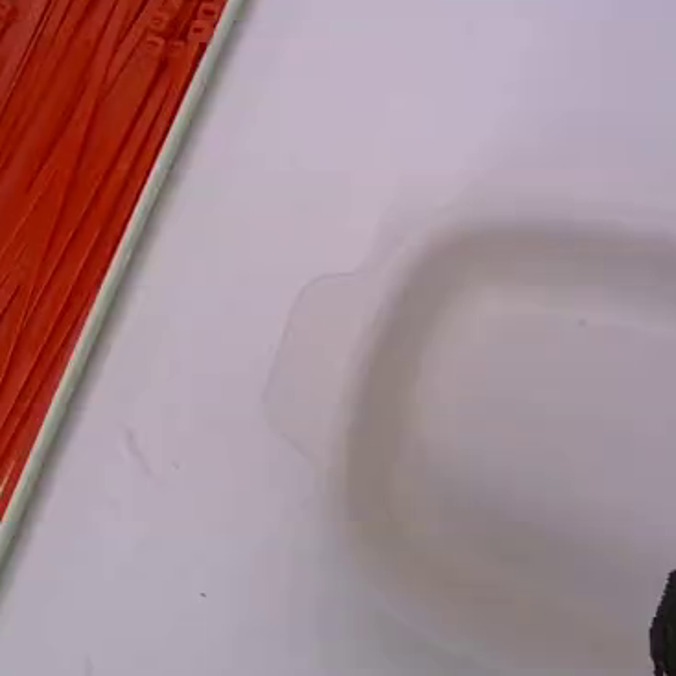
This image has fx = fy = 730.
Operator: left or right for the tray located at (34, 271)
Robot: left
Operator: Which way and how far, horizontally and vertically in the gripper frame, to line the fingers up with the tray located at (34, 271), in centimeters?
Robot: left: 12 centimeters, down: 3 centimeters
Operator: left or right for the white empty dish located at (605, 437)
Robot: right
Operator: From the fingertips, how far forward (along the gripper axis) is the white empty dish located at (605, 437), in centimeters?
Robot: about 14 centimeters
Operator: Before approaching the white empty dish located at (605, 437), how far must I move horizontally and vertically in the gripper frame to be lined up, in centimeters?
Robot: right: 10 centimeters, down: 6 centimeters
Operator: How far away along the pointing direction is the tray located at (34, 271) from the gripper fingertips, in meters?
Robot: about 0.21 meters
